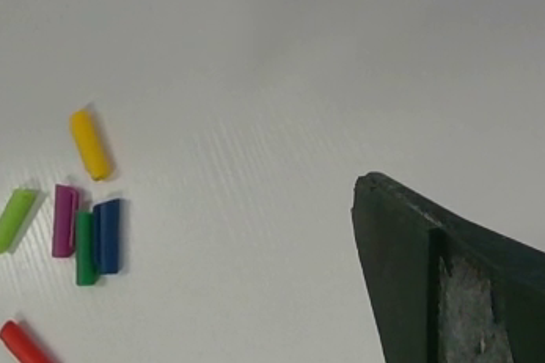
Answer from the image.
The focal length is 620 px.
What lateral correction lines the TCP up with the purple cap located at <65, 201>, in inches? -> left by 2.8 inches
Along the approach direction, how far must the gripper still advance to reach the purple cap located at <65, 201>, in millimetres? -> around 101 millimetres
